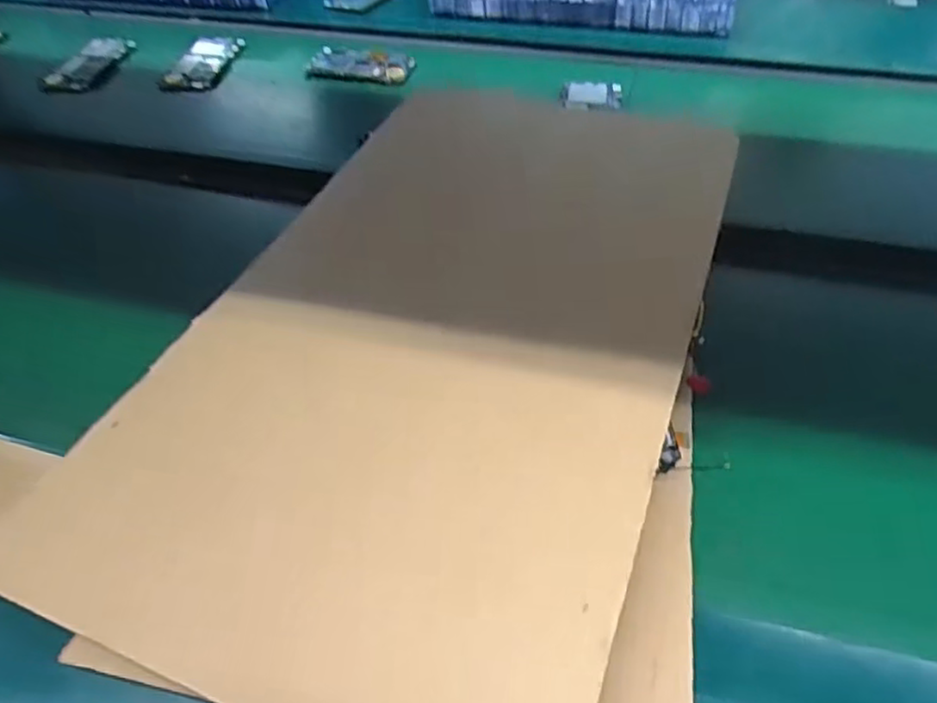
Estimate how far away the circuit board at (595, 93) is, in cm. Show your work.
Edges: (560, 95), (622, 95)
Real size: about 6.6 cm
Apparent size = 622 - 560 = 62 px
Focal length: about 660 px
Distance = focal length * real size / apparent size = 660 * 6.6 / 62 = 70.3 cm
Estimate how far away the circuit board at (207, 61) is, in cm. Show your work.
Edges: (159, 87), (244, 40)
Real size: about 11.2 cm
Apparent size = sqrt((244 - 159)^2 + (87 - 40)^2) = 97 px
Distance = focal length * real size / apparent size = 660 * 11.2 / 97 = 76.2 cm
